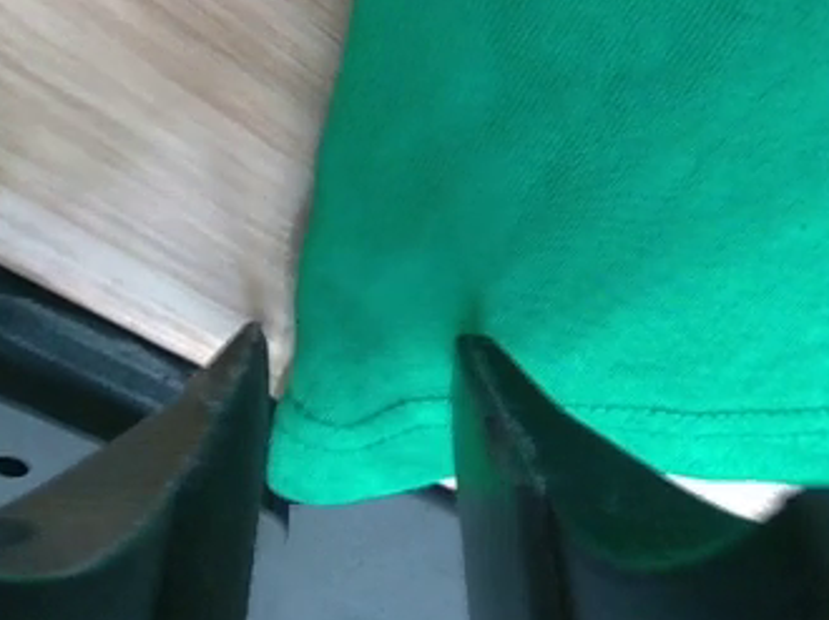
(1) How far do I need to slide sideways to line up with the green cloth seen at 762,96 (cm)? Round it.
Solution: 5 right
(2) What is the forward (approach-axis) distance from the jaw tips to the green cloth seen at 762,96 (cm)? Round it.
Solution: 1
